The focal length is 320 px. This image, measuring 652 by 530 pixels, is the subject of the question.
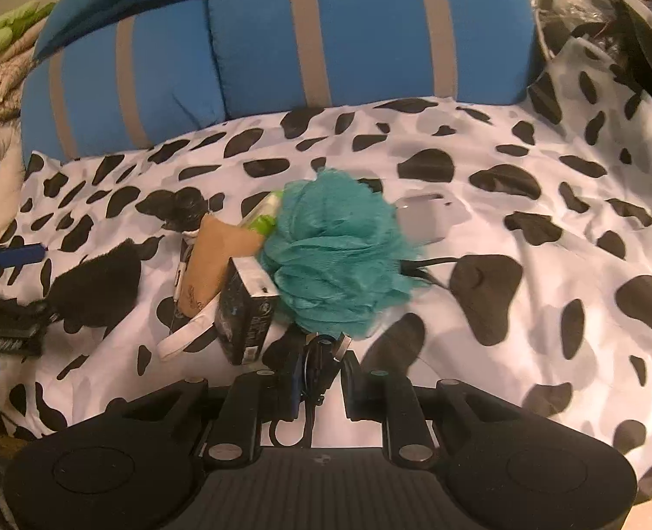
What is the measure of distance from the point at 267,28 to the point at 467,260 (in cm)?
49.9

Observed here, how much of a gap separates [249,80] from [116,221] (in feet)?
1.12

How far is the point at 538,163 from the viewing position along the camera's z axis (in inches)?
13.21

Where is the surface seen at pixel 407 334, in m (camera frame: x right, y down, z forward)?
(0.064, 0.054, 0.245)

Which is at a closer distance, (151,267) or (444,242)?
(444,242)

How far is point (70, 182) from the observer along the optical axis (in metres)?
0.59

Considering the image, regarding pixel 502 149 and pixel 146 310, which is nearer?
pixel 146 310

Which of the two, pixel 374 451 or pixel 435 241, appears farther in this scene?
pixel 435 241

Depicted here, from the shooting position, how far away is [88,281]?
10.85 inches

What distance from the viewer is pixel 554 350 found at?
0.21m

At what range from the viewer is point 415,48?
43.6 centimetres

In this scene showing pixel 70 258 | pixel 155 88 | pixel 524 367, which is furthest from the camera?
pixel 155 88

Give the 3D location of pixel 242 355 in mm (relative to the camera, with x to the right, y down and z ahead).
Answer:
(-65, 70, 241)

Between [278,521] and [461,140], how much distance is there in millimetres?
435

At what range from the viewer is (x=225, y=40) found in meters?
0.47

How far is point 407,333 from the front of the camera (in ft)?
0.81

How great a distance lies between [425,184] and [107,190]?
593mm

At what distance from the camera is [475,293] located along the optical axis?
0.25 metres

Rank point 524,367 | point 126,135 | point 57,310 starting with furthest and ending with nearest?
point 126,135, point 57,310, point 524,367

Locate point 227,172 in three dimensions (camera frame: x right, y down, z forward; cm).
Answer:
(-14.2, -13.5, 44.4)

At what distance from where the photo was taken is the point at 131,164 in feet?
1.94

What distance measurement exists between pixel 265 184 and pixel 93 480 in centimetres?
40.6

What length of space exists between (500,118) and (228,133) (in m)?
0.47
